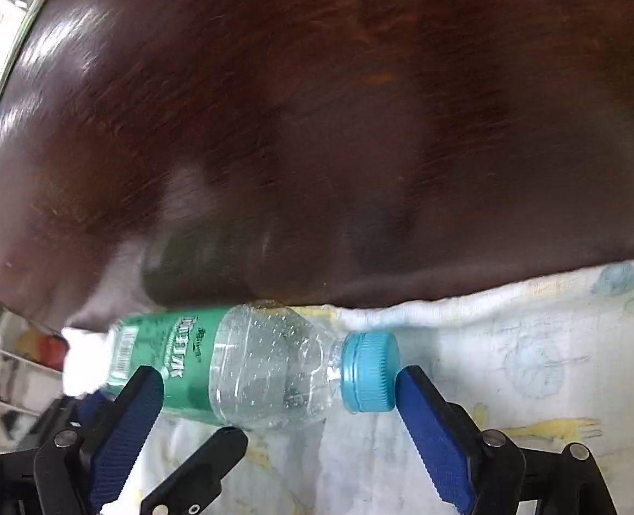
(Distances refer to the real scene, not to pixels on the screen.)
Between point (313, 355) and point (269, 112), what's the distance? 82 millimetres
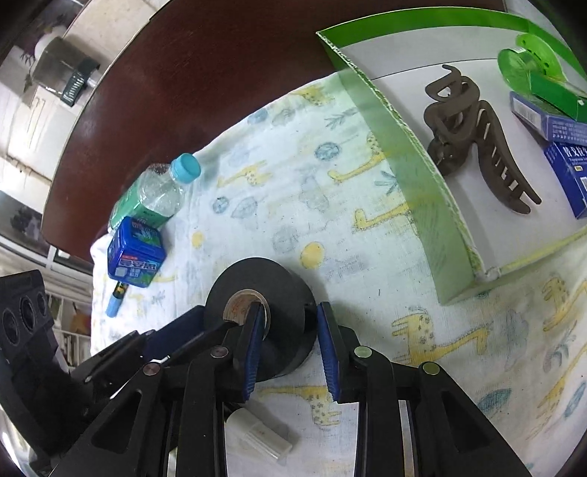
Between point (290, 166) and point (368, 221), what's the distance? 79 millimetres
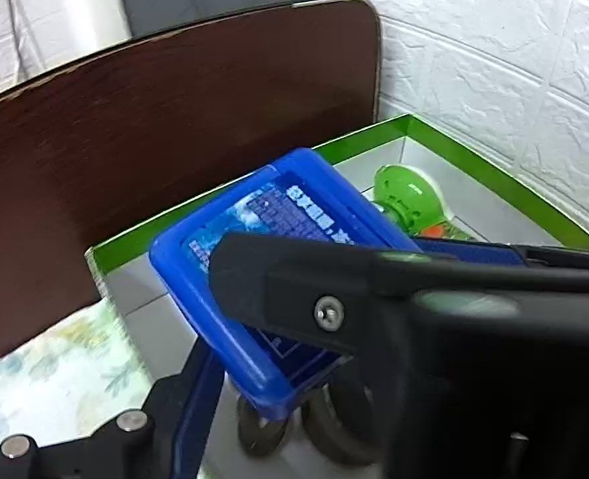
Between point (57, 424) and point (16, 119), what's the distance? 175 millimetres
